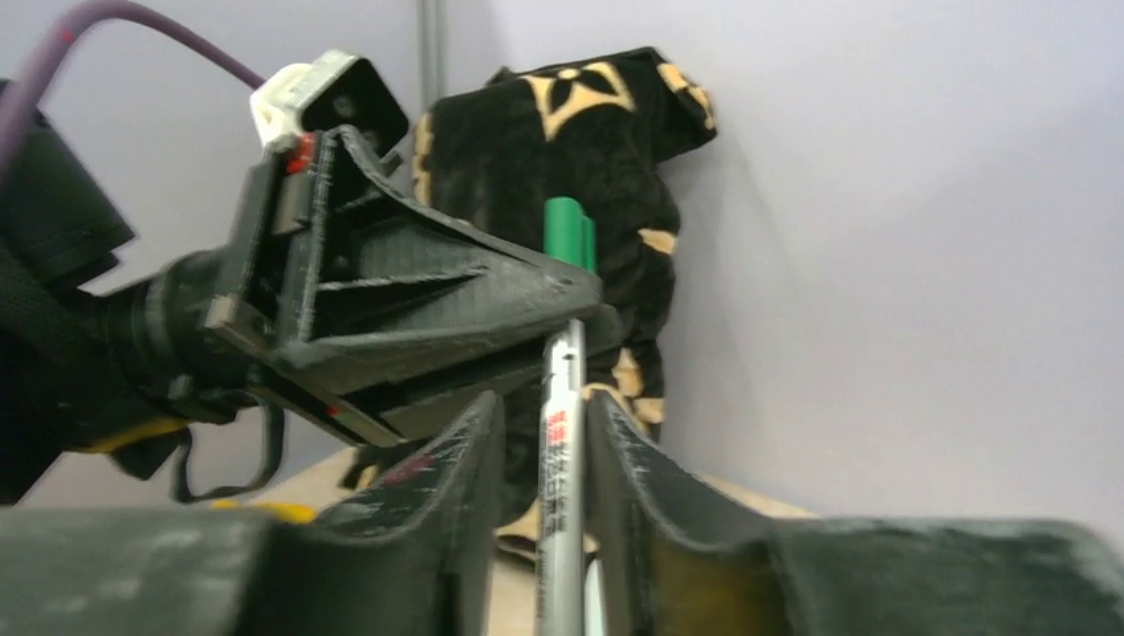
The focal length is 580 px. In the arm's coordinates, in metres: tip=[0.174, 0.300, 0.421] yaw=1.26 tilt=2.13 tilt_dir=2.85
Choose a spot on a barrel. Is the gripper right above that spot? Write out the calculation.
Barrel: at (562, 437)
Where the gripper would land: (547, 400)
Error right in the image ≈ 0.005 m
Error up in the image ≈ -0.014 m
Image right, in the arm's axes = (cos(yaw), sin(yaw)) = (cos(1.26), sin(1.26)) = (0.306, 0.952)
Image up, in the arm's axes = (-sin(yaw), cos(yaw)) = (-0.952, 0.306)
Move = error right × image right + error up × image up = 0.005 × (0.306, 0.952) + (-0.014) × (-0.952, 0.306) = (0.015, 0.000) m
New position = tip + move = (0.174, 0.300) + (0.015, 0.000) = (0.189, 0.300) m
Distance to move = √(0.015² + 0.000²) = 0.015 m
Lined up (within 0.02 m)? 0.015 < 0.02, so yes
